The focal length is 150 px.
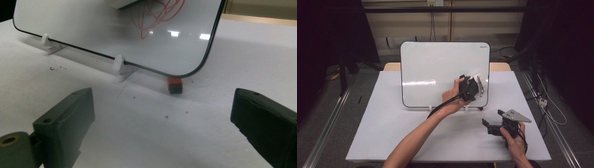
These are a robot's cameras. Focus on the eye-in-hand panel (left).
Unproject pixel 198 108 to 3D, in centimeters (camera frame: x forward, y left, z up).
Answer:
(16.6, -5.5, -2.7)

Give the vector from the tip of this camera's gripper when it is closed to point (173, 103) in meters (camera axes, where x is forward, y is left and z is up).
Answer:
(0.061, -0.020, -0.016)

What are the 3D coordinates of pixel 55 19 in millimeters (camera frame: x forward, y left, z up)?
(252, 154, 108)

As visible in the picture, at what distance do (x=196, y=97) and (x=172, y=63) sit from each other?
0.166ft

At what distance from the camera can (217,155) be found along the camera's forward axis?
13.0 cm

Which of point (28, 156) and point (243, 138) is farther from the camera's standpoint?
point (243, 138)

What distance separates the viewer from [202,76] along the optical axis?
0.205m

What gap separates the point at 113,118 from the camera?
0.164m

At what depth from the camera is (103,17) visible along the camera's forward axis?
20.7cm

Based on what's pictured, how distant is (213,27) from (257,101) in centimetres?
9.6

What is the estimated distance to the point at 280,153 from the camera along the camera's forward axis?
0.214 feet

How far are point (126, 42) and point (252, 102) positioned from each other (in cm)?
15.2

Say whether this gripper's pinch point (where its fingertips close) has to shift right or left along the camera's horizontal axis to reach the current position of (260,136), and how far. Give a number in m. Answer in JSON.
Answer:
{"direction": "right", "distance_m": 0.047}

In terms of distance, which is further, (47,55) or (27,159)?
(47,55)

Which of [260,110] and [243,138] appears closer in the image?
[260,110]

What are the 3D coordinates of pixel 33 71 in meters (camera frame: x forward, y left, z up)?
(0.238, 0.181, 0.019)

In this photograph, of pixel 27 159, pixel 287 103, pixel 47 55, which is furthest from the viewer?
pixel 47 55

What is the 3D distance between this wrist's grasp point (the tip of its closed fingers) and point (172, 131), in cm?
5.6

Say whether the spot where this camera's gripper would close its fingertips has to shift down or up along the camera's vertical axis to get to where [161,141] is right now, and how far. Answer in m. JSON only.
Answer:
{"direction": "down", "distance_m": 0.047}

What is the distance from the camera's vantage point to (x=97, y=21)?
0.695 feet

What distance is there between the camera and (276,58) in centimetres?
22.3

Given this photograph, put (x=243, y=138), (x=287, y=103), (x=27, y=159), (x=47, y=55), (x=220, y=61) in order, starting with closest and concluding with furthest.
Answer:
(x=27, y=159) → (x=243, y=138) → (x=287, y=103) → (x=220, y=61) → (x=47, y=55)

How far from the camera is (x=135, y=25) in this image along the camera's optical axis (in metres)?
0.186

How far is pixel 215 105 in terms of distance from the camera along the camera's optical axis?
0.168 m

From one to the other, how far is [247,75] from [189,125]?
0.376 feet

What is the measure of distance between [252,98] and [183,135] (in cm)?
8.0

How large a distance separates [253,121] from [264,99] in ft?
0.044
